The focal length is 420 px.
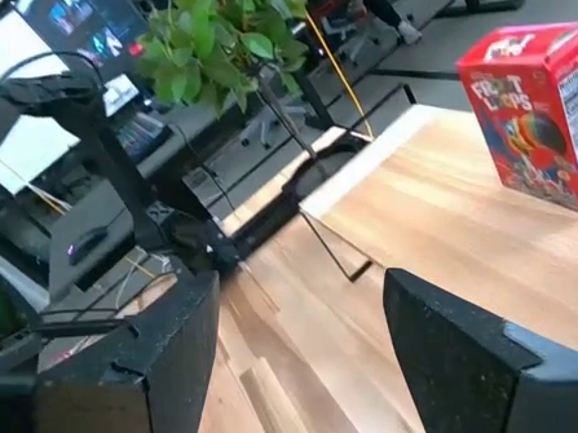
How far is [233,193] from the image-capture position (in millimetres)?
3165

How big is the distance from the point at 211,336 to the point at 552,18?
3034 mm

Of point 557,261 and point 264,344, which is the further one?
point 264,344

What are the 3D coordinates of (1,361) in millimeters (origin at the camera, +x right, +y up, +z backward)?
(-314, -159, -440)

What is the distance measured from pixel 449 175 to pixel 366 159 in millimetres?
122

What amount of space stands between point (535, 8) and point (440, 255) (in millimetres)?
2981

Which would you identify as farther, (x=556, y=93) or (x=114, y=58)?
(x=114, y=58)

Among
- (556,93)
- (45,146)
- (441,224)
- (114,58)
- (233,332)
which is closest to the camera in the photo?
(556,93)

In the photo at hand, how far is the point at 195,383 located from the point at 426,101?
271.3 centimetres

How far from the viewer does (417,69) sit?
2947 millimetres

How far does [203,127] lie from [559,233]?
2.953 ft

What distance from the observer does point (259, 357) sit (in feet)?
1.904

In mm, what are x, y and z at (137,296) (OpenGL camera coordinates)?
(-332, -175, -901)

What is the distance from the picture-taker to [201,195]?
3.413 m

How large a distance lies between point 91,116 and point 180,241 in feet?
0.794

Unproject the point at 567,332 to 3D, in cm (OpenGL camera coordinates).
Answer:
(16.2, -6.8, -25.3)

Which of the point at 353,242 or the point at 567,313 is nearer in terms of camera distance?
the point at 567,313

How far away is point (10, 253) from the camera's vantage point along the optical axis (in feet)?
10.818

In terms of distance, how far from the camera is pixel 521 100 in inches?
10.90

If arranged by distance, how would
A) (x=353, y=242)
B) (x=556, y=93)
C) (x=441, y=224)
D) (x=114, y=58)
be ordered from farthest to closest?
1. (x=114, y=58)
2. (x=353, y=242)
3. (x=441, y=224)
4. (x=556, y=93)

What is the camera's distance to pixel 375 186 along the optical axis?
461 millimetres

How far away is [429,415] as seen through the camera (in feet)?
0.278

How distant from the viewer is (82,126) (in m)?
0.619
